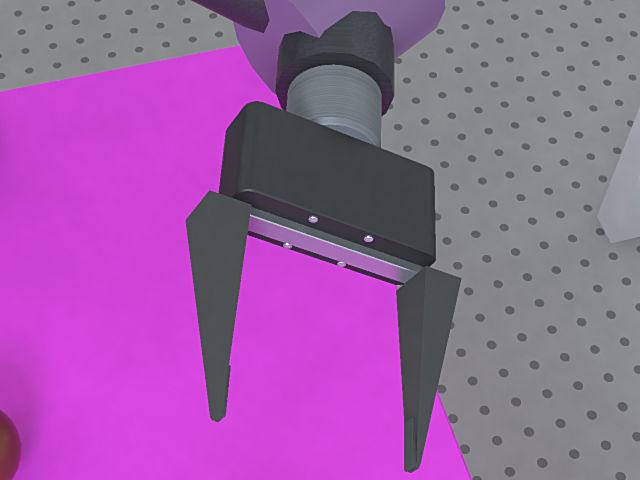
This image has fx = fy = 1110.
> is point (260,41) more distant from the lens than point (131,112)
no
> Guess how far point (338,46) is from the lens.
638 mm
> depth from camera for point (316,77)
636 mm
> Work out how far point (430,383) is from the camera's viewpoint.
578 mm
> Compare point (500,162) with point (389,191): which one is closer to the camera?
point (389,191)
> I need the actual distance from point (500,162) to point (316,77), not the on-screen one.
1214 mm
